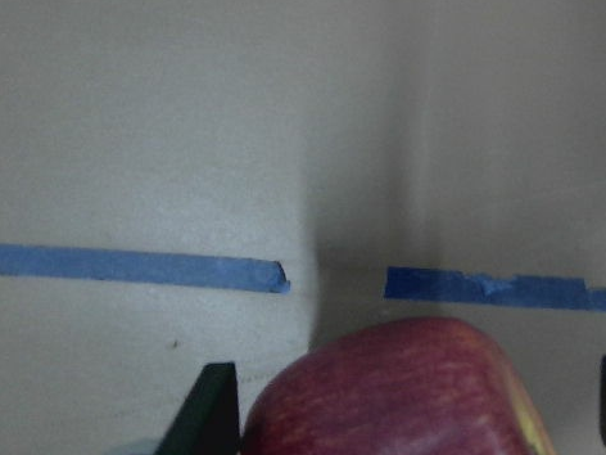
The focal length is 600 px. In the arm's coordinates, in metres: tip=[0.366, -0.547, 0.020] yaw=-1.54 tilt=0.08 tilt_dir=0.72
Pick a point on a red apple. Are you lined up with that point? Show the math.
Red apple: at (424, 391)
Where the gripper would land: (415, 371)
Offset right in the image ≈ 0.001 m
Offset up in the image ≈ 0.004 m
Image right, in the arm's axes = (cos(yaw), sin(yaw)) = (cos(-1.54), sin(-1.54)) = (0.031, -1.000)
Image up, in the arm's axes = (-sin(yaw), cos(yaw)) = (1.000, 0.031)
Move = offset right × image right + offset up × image up = 0.001 × (0.031, -1.000) + 0.004 × (1.000, 0.031) = (0.004, -0.001) m
Goal = tip + move = (0.366, -0.547) + (0.004, -0.001) = (0.370, -0.548) m
Length of the move = √(0.004² + (-0.001)²) = 0.004 m
Lined up (within 0.02 m)? 0.004 < 0.02, so yes
